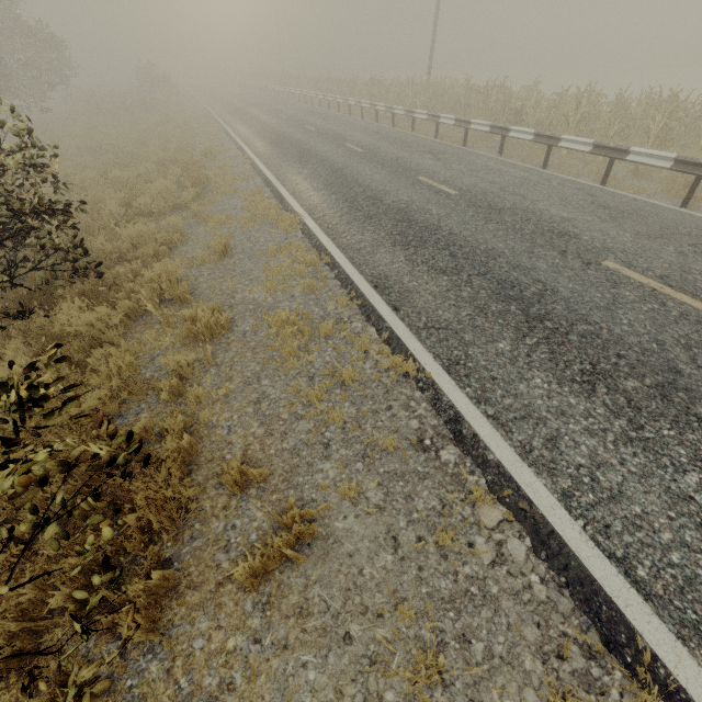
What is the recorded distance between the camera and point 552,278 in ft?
17.3

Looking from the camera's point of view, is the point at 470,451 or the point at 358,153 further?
the point at 358,153

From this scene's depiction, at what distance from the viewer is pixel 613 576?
2406 mm

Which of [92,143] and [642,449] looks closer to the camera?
[642,449]

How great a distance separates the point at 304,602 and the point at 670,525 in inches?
108

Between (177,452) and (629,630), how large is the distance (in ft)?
11.9

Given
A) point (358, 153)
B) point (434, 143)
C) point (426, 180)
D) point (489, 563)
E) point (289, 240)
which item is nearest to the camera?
point (489, 563)

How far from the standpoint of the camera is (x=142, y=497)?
265cm

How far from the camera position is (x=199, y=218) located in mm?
8789

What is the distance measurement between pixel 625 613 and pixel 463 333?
293 centimetres

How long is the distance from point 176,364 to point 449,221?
19.2 feet

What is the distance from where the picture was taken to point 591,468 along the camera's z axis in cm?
298

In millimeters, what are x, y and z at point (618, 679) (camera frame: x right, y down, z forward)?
(1577, 1940, 2072)

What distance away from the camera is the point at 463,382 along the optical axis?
12.7 feet

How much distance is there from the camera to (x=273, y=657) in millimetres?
2291

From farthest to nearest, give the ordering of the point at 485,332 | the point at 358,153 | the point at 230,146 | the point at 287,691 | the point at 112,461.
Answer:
the point at 230,146, the point at 358,153, the point at 485,332, the point at 112,461, the point at 287,691

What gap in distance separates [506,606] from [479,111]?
19.1 metres

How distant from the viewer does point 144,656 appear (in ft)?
7.66

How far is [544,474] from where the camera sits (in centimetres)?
299

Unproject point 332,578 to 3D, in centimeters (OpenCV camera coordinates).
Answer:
(-14, 170, 262)

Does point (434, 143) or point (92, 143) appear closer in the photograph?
point (434, 143)

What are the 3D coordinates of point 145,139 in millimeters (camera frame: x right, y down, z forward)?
(-9750, -10010, 16641)
